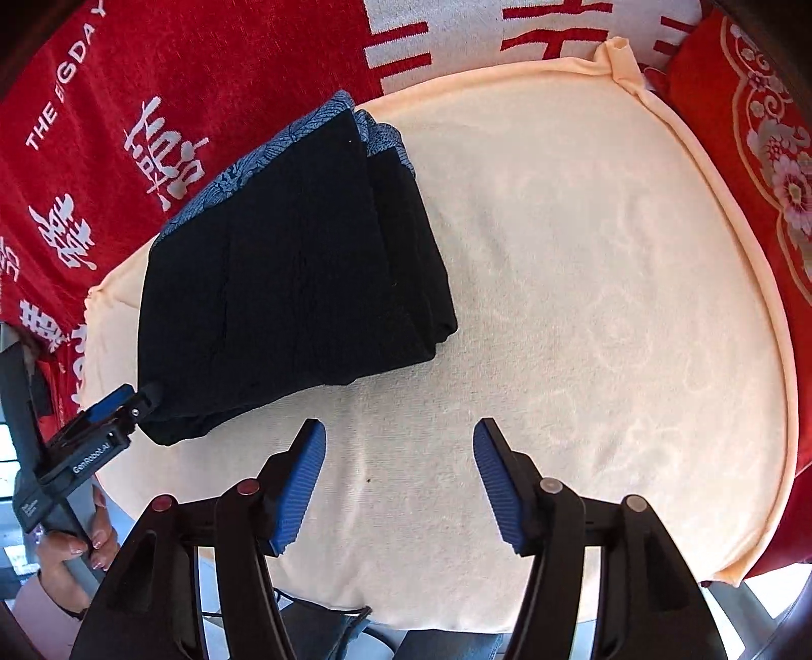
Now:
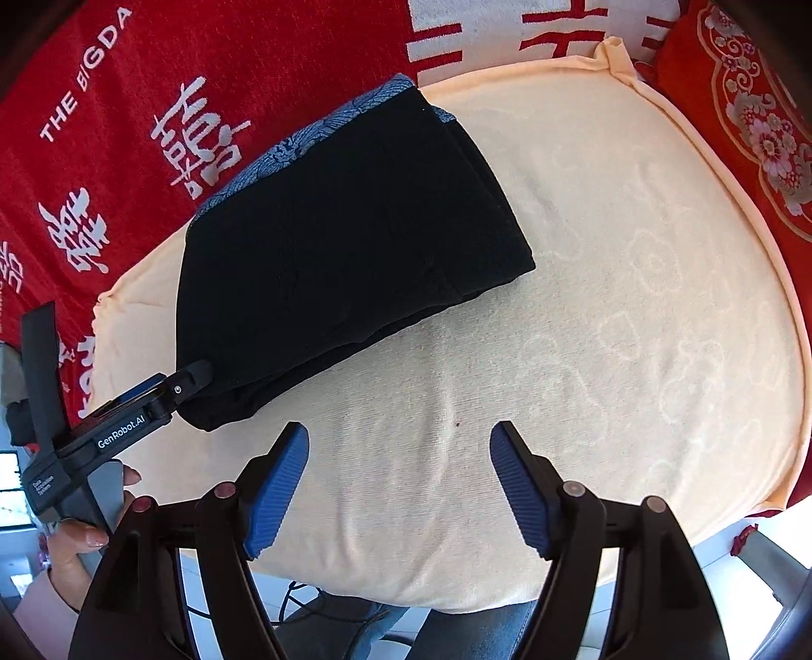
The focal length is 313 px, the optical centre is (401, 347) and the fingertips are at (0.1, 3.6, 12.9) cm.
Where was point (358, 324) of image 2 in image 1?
[274, 380]
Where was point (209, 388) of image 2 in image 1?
[161, 412]
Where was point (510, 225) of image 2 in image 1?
[403, 302]
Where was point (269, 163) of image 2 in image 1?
[214, 193]
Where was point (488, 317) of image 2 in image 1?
[407, 379]
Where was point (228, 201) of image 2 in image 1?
[178, 230]
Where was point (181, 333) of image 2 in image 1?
[141, 351]
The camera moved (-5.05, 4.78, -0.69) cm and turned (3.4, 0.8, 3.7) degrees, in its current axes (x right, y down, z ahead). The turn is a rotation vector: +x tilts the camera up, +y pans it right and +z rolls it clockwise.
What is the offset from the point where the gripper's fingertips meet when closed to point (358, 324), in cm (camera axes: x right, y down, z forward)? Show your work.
In image 1: (274, 380)
Lens distortion: too large to triangulate
Estimated depth ≈ 15.4 cm
Right of the camera = (x − centre x) × depth ÷ focal length = (358 − 401) × 15.4 ÷ 313 = -2.1 cm
Down from the camera = (y − centre y) × depth ÷ focal length = (324 − 347) × 15.4 ÷ 313 = -1.1 cm
Offset = (right, down, depth) − fingertips = (-2.1, -1.1, 15.4) − (0.1, 3.6, 12.9) = (-2.2, -4.7, 2.5) cm
Between the fingers? no
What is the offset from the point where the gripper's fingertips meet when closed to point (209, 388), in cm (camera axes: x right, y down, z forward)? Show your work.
In image 1: (161, 412)
Lens distortion: too large to triangulate
Estimated depth ≈ 18.4 cm
Right of the camera ≈ -13.2 cm
Down from the camera ≈ 2.8 cm
Offset = (right, down, depth) − fingertips = (-13.2, 2.8, 18.4) − (0.1, 3.6, 12.9) = (-13.3, -0.8, 5.5) cm
Between the fingers? no
